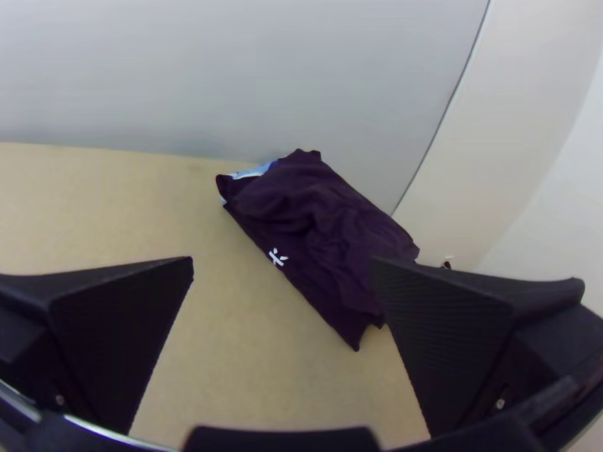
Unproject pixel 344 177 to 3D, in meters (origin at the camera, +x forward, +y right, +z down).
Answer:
(0.738, 0.113, -0.126)

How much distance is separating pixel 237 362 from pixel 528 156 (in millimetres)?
1281

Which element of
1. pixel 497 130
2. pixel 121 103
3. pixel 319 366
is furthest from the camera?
pixel 497 130

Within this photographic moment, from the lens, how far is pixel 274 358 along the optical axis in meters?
0.299

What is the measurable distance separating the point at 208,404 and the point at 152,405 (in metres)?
0.057

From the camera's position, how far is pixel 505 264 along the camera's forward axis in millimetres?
1308

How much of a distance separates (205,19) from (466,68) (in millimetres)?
633

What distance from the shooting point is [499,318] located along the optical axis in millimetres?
47

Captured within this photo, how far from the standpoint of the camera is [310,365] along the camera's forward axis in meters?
0.304

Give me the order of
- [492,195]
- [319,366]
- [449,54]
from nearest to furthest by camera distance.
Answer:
[319,366]
[449,54]
[492,195]

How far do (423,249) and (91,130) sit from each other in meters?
1.199

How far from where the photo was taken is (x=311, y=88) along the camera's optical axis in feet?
1.775

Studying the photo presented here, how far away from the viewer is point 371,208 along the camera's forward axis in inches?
15.88

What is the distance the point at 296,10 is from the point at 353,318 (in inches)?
20.11

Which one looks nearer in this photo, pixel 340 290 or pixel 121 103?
pixel 340 290

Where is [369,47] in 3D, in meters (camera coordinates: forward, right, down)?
(0.500, 0.148, -0.364)

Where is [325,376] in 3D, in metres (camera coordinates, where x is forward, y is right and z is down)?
(0.298, 0.029, 0.174)

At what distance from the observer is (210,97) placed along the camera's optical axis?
0.498 meters

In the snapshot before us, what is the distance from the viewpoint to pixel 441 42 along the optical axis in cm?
51.7

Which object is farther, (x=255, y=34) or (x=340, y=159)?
(x=340, y=159)

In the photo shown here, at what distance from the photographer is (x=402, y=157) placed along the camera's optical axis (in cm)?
74.6

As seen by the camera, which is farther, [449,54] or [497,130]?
[497,130]

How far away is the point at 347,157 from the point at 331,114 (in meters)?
0.134
